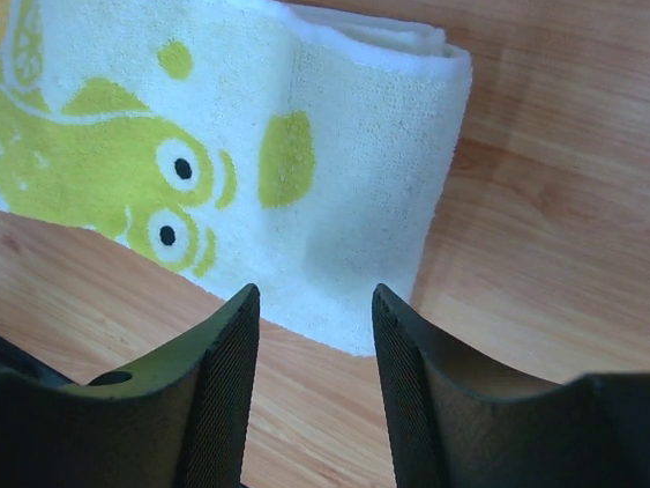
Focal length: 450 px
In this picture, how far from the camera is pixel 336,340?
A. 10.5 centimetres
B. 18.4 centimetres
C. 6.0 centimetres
B. 18.4 centimetres
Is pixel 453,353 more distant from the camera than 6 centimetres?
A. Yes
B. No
A. Yes
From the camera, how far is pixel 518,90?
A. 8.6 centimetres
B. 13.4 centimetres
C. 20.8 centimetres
B. 13.4 centimetres
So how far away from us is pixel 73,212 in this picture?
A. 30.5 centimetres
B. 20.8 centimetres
B. 20.8 centimetres
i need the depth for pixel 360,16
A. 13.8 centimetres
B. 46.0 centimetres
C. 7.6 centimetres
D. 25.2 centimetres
A. 13.8 centimetres
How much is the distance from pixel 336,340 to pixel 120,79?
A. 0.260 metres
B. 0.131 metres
B. 0.131 metres
